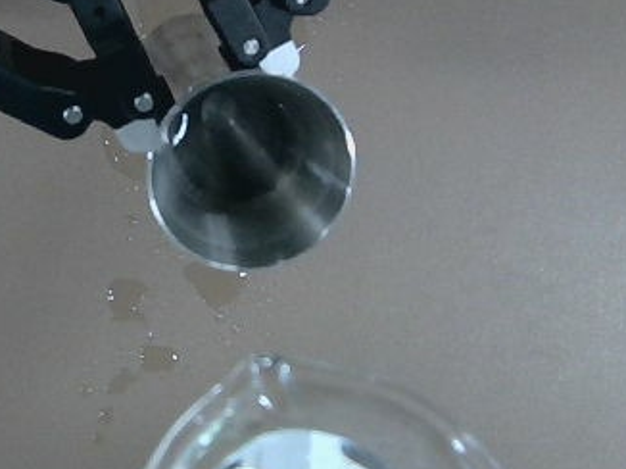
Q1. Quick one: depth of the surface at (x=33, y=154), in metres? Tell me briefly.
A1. The surface at (x=33, y=154) is at a depth of 0.399 metres.

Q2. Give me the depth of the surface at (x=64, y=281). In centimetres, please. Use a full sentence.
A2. Measured from the camera, the surface at (x=64, y=281) is 41.5 centimetres away.

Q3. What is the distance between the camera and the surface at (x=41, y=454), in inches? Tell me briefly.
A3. The depth of the surface at (x=41, y=454) is 16.9 inches.

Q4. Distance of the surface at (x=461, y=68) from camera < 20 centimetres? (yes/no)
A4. No.

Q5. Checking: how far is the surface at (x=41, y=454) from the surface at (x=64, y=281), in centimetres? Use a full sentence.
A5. The direct distance between the surface at (x=41, y=454) and the surface at (x=64, y=281) works out to 8.6 centimetres.

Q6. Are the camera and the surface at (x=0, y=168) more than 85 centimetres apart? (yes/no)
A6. No.

